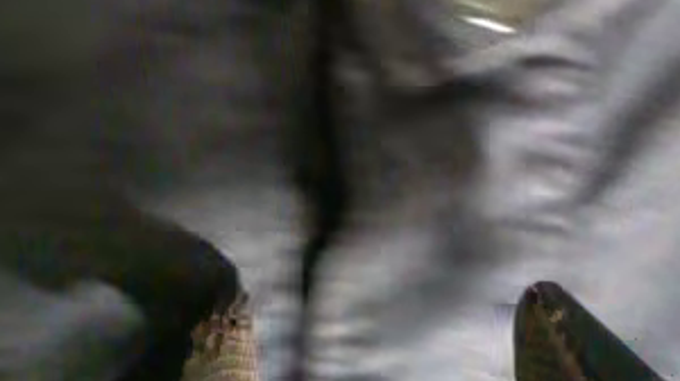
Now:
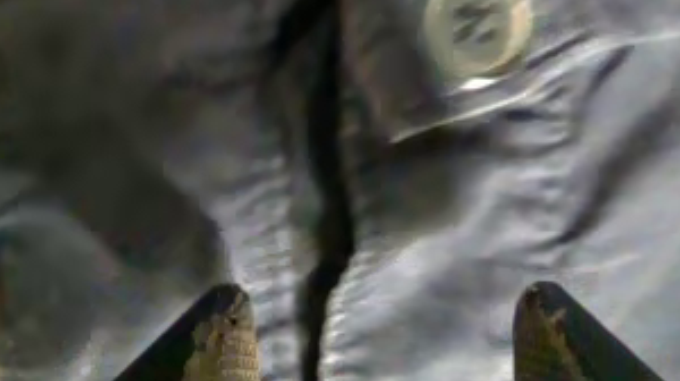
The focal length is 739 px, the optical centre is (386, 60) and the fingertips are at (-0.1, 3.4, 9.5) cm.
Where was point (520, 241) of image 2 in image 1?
[533, 200]
